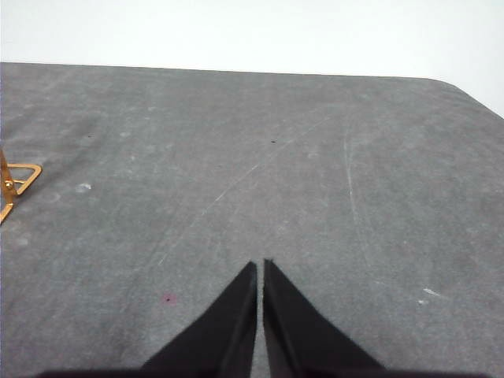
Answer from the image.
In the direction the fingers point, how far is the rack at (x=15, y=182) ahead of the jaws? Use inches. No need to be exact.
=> 9 in
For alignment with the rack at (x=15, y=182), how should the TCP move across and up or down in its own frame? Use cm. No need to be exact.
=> 24 cm left, then 5 cm down
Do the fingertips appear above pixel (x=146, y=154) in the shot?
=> no
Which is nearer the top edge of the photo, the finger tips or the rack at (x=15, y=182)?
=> the rack at (x=15, y=182)
